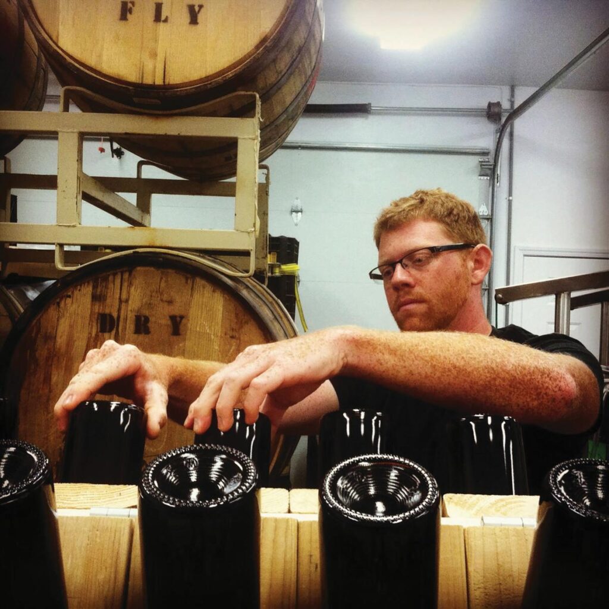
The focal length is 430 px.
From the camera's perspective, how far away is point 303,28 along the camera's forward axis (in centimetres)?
147

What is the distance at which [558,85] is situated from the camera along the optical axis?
482 cm

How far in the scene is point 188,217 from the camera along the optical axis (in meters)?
4.72

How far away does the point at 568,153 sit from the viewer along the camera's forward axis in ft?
16.0

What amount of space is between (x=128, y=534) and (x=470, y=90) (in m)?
5.66

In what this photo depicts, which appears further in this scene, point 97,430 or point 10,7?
point 10,7

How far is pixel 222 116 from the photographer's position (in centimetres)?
156

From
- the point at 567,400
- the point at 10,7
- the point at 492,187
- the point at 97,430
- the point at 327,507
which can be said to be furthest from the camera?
the point at 492,187

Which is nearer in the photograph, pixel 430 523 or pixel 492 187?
pixel 430 523

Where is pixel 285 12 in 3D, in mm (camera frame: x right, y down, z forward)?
(-62, -931, 1362)

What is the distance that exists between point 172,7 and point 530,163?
4655 mm

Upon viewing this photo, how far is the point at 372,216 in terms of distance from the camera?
487 cm

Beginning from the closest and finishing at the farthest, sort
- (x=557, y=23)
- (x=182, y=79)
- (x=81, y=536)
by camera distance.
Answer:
(x=81, y=536)
(x=182, y=79)
(x=557, y=23)

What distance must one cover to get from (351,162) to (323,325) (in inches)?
74.9

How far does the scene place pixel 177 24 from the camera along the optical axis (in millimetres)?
1420

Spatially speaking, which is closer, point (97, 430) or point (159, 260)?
point (97, 430)

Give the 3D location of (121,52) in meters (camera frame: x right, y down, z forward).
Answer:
(-0.60, -0.83, 1.40)

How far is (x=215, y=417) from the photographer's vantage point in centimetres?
66

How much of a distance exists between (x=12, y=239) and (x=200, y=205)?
330cm

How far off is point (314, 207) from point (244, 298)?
355cm

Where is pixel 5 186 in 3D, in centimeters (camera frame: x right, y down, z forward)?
(-154, -61, 220)

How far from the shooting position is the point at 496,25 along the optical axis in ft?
12.8

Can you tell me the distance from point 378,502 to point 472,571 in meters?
0.21
